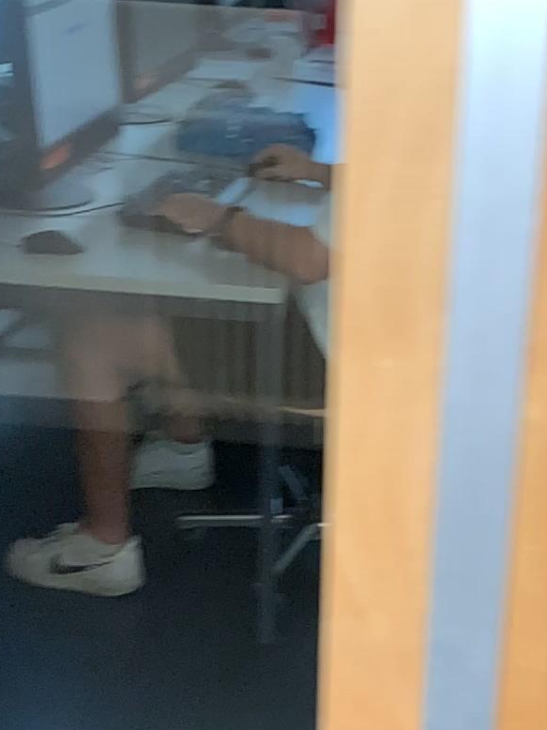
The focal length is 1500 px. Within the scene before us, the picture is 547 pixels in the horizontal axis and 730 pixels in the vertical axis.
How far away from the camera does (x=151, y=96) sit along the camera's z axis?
4.15 m

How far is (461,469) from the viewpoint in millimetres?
682

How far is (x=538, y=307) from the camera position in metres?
0.66

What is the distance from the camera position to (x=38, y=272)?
9.16ft

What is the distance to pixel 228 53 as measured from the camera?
442 cm

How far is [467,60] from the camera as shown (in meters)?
0.63

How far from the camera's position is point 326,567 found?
2.42ft

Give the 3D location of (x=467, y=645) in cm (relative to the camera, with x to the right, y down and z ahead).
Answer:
(9, 14, 72)

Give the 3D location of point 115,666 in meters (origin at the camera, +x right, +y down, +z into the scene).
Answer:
(-0.30, 0.57, 2.82)

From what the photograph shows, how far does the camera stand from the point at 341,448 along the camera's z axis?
689 millimetres

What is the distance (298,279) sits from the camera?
2.70m
